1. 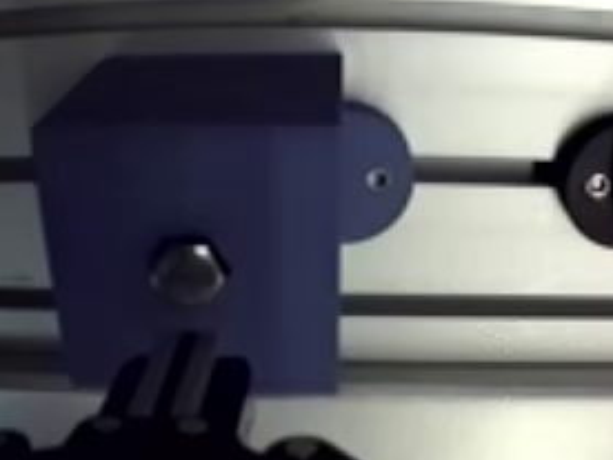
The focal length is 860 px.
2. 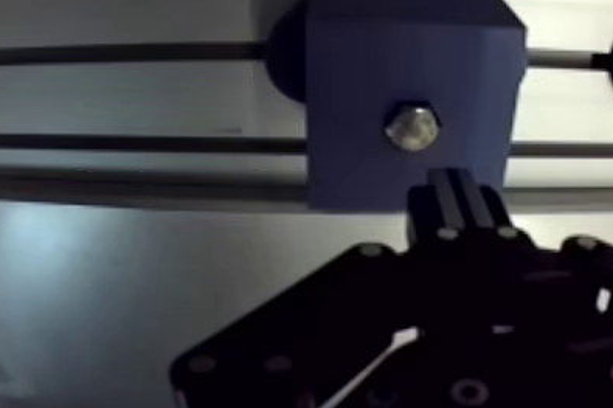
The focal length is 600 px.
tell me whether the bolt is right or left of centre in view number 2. Right.
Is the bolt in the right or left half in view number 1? Left.
